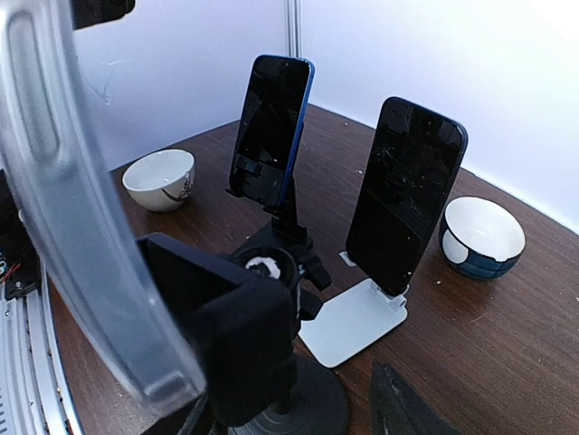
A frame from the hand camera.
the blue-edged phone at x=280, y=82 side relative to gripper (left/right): Left.
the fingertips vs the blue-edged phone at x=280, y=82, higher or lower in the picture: Lower.
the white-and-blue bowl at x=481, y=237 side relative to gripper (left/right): Right.
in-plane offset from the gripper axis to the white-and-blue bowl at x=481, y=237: 25cm right and 9cm down.
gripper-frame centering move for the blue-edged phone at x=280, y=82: 1cm left and 9cm up.
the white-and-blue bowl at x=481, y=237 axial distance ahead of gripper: 26cm.
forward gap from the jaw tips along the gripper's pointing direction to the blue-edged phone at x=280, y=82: 23cm.
